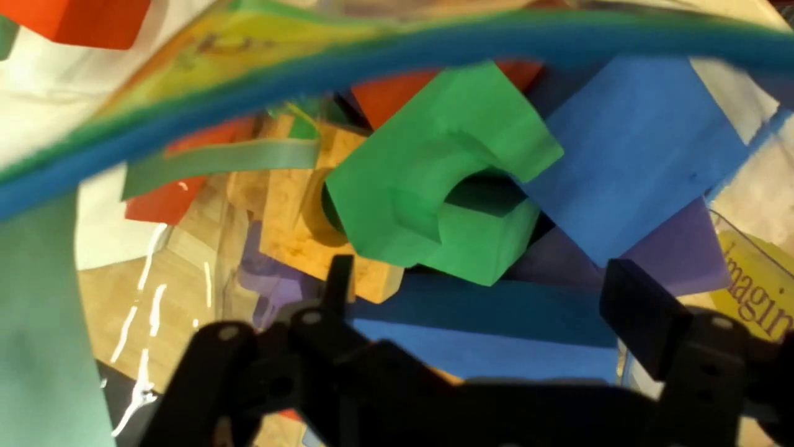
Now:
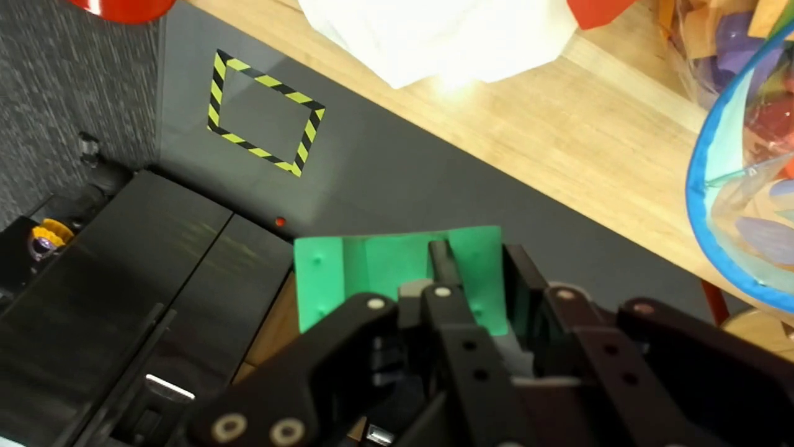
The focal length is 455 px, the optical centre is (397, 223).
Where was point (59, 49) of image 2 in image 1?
out of view
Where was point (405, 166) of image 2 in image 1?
hidden
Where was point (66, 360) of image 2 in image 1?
out of view
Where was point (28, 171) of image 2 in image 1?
out of view
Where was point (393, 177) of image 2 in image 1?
hidden
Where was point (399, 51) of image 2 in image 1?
out of view
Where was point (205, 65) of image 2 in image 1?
out of view
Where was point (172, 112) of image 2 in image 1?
out of view
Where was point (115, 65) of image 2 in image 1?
out of view
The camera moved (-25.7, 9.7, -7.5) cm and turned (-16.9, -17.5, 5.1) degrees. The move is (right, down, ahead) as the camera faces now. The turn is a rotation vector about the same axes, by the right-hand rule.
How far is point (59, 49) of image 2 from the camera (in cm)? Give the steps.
Same point in image 1: out of view, so can't triangulate
Estimated depth ~ 197.9 cm
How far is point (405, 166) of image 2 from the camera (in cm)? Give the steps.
Same point in image 1: hidden, so can't triangulate
Estimated depth ~ 200.3 cm
